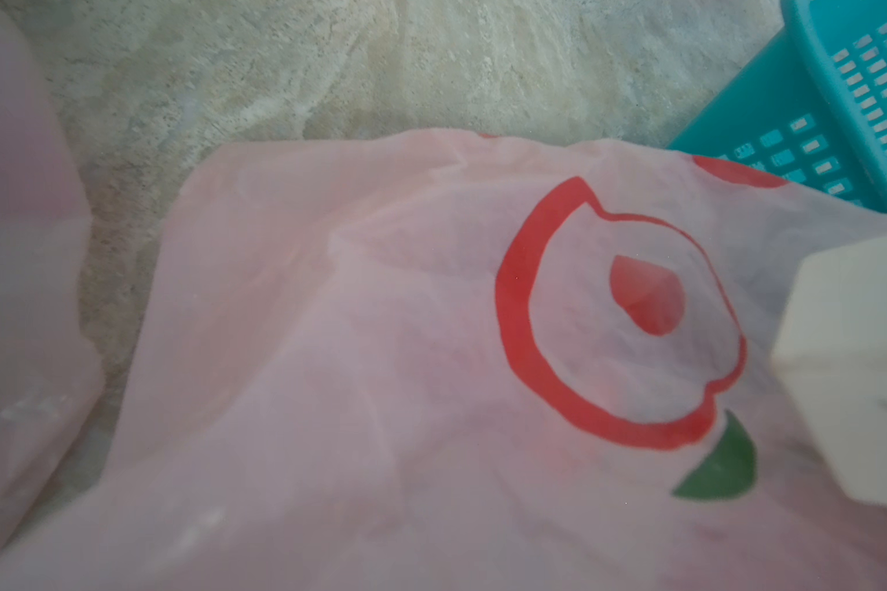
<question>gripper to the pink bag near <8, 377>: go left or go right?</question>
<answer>left</answer>
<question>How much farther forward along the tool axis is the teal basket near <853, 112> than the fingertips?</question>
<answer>99 millimetres</answer>
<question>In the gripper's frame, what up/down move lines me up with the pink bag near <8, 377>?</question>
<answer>up: 25 millimetres</answer>
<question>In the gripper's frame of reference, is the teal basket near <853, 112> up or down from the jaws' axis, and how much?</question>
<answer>up: 70 millimetres</answer>
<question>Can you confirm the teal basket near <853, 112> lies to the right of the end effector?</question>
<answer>yep</answer>
